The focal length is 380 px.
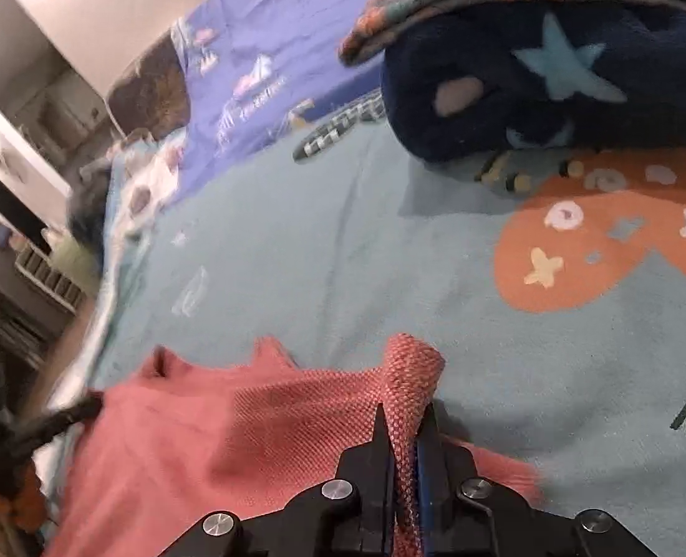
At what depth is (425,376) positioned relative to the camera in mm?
113

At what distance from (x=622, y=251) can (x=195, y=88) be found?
1.291 meters

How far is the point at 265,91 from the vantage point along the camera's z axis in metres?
0.798

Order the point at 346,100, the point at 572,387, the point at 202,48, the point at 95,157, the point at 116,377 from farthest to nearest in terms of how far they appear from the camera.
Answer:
the point at 95,157, the point at 202,48, the point at 346,100, the point at 116,377, the point at 572,387

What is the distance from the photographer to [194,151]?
1.007 metres

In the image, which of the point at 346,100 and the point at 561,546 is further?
the point at 346,100

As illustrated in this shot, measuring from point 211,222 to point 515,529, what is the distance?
1.330 ft

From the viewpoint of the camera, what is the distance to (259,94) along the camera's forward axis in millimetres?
819

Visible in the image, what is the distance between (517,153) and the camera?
0.189 m

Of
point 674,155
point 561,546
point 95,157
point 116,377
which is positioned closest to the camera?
point 561,546

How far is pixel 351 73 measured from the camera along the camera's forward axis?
584 mm

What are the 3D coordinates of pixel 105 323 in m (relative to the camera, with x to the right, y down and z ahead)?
(-0.608, 0.095, 0.838)

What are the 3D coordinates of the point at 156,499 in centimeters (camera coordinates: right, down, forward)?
(-10.7, 11.4, 16.6)

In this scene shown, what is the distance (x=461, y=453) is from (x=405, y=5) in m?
0.193

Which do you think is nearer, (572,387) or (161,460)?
(572,387)

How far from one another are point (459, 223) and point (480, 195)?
2.1 centimetres

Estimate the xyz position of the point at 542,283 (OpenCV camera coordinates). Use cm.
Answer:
(7.6, 0.1, 13.4)

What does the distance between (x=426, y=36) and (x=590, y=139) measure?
0.318 ft

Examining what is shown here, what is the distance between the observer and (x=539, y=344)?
0.120m

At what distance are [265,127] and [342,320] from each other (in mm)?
625

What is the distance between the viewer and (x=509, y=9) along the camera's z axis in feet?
0.436

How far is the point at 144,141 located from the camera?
1173mm

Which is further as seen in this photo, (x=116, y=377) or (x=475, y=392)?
(x=116, y=377)
